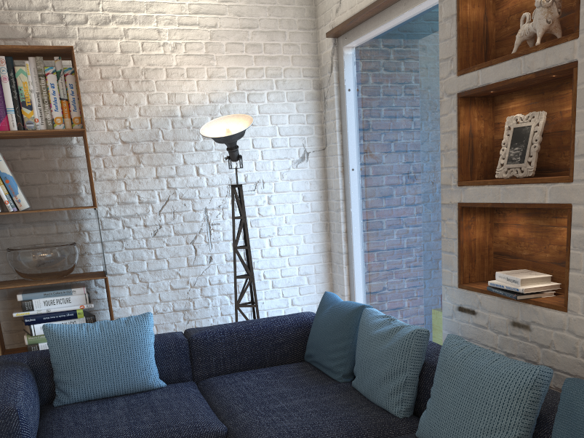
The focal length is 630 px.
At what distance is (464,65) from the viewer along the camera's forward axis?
9.02 ft

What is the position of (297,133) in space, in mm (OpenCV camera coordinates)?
(39, -573, 4601)

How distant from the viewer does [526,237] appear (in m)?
2.62

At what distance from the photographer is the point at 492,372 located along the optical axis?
6.43 feet

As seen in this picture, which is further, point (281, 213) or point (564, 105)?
point (281, 213)

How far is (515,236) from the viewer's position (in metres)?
2.69

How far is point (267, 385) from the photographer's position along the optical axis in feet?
10.1

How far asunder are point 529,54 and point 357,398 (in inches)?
60.3

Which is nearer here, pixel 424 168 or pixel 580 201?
pixel 580 201

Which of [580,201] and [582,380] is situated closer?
[582,380]

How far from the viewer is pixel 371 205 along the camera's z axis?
13.9 feet

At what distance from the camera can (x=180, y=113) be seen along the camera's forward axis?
4.35 metres

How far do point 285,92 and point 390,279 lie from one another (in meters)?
1.49

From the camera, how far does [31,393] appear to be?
2763mm

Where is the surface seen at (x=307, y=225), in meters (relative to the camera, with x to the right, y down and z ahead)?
(0.11, 0.05, 4.64)

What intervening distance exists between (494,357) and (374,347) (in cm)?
79

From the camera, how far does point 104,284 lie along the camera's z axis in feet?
13.8

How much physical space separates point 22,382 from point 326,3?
3.02 m

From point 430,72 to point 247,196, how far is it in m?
1.57

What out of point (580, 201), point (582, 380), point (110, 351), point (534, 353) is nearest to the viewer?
point (582, 380)

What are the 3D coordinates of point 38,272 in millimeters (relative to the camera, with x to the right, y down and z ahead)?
(-1455, 311, 3730)

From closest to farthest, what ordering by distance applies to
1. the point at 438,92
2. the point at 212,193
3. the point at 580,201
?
the point at 580,201
the point at 438,92
the point at 212,193

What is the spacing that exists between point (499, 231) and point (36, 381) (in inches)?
89.8
